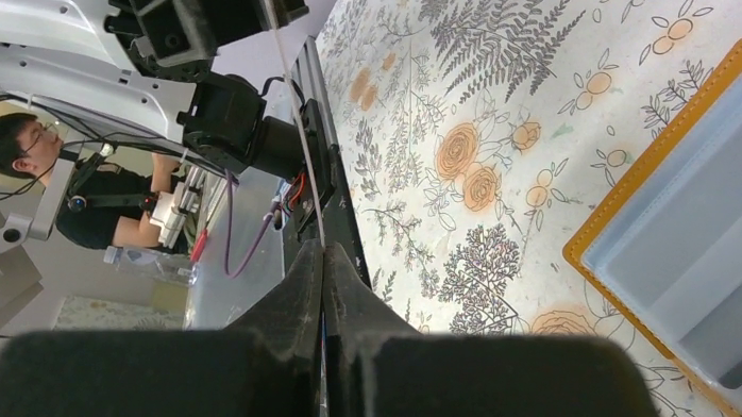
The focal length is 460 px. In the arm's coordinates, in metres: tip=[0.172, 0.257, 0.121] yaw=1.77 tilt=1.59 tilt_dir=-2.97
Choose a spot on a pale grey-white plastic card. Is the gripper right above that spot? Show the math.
Pale grey-white plastic card: at (678, 255)
Spot straight below the gripper: (569, 327)
Gap right in the picture ~ 0.054 m
Gap up in the picture ~ 0.000 m
Picture right, in the arm's axes = (cos(yaw), sin(yaw)) = (cos(1.77), sin(1.77)) = (-0.198, 0.980)
Picture up, in the arm's axes = (-sin(yaw), cos(yaw)) = (-0.980, -0.198)
Move = gap right * picture right + gap up * picture up = 0.054 * (-0.198, 0.980) + 0.000 * (-0.980, -0.198) = (-0.011, 0.053) m
Goal = tip + move = (0.172, 0.257) + (-0.011, 0.053) = (0.161, 0.310) m
Distance to move = sqrt((-0.011)**2 + 0.053**2) = 0.054 m
Lined up (within 0.02 m)? 0.054 >= 0.02, so no
